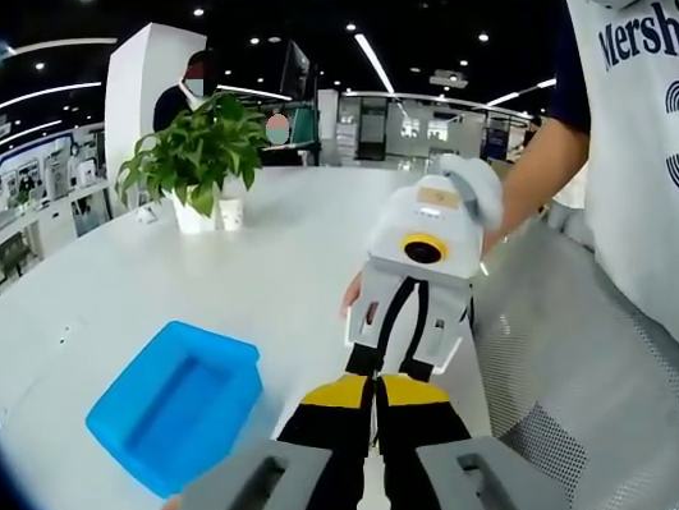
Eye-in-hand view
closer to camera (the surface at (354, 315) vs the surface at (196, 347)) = surface at (354, 315)
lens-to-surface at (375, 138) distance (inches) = 204
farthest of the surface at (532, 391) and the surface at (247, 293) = surface at (247, 293)
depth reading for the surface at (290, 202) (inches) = 35
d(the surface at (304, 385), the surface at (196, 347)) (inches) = 5
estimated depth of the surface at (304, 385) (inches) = 10
